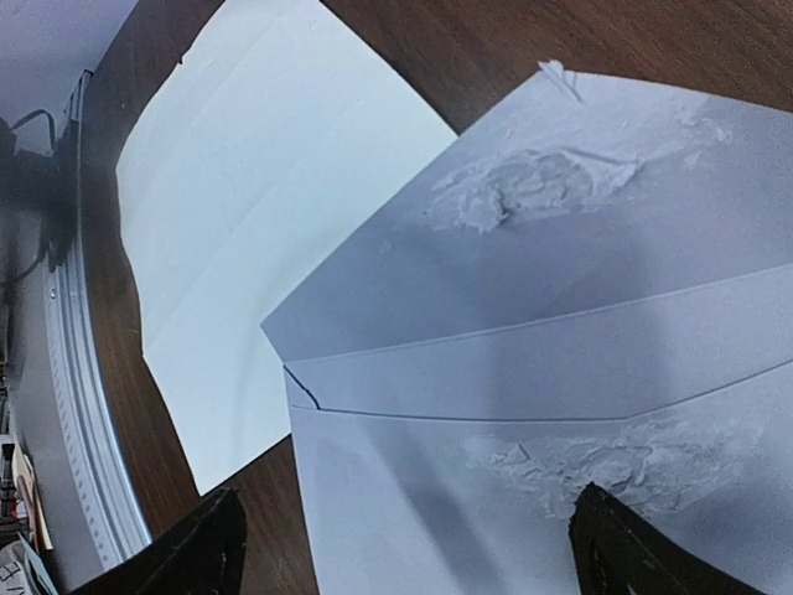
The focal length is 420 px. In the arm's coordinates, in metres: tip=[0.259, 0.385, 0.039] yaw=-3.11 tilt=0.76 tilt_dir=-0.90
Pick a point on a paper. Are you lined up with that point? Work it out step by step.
Paper: pixel (279, 136)
Spot straight below the gripper: (450, 494)
Offset right in the image ≈ -0.069 m
Offset up in the image ≈ 0.133 m
Image right, in the arm's axes = (cos(yaw), sin(yaw)) = (cos(-3.11), sin(-3.11)) = (-1.000, -0.032)
Image up, in the arm's axes = (-sin(yaw), cos(yaw)) = (0.032, -1.000)
Move = offset right × image right + offset up × image up = -0.069 × (-1.000, -0.032) + 0.133 × (0.032, -1.000) = (0.073, -0.131) m
Target = tip + move = (0.259, 0.385) + (0.073, -0.131) = (0.332, 0.254) m
Distance to move = √(0.073² + (-0.131)²) = 0.150 m
Lined up (within 0.02 m)? 0.150 ≥ 0.02, so no
